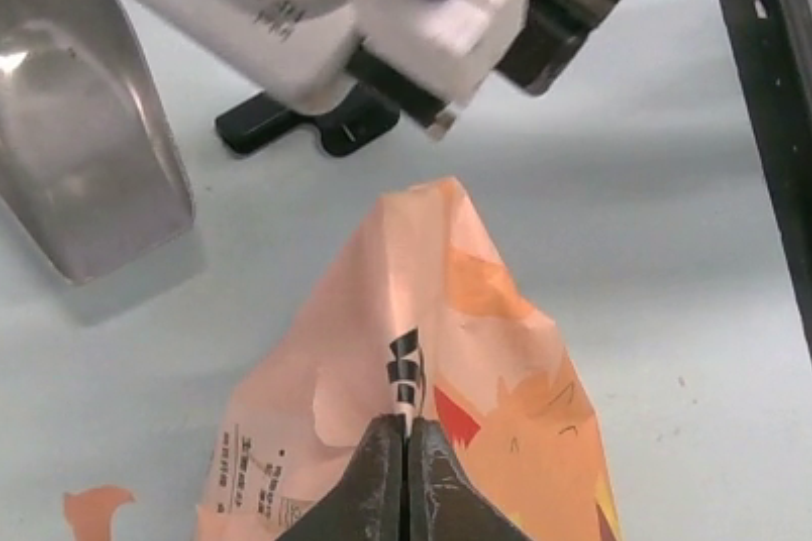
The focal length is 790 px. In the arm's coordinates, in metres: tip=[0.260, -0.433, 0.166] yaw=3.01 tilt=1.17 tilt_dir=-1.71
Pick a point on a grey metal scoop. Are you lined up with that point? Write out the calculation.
Grey metal scoop: at (25, 45)
Where the gripper would land, going straight down: (404, 426)
Error right in the picture: about -0.157 m
Error up in the picture: about 0.184 m
Picture right, in the arm's axes = (cos(yaw), sin(yaw)) = (cos(3.01), sin(3.01)) = (-0.991, 0.131)
Picture up, in the arm's axes = (-sin(yaw), cos(yaw)) = (-0.131, -0.991)
Move = error right * picture right + error up * picture up = -0.157 * (-0.991, 0.131) + 0.184 * (-0.131, -0.991) = (0.131, -0.203) m
New position = tip + move = (0.260, -0.433) + (0.131, -0.203) = (0.391, -0.636) m
Length of the move = sqrt(0.131^2 + (-0.203)^2) = 0.242 m
Lined up (within 0.02 m)? 0.242 >= 0.02, so no
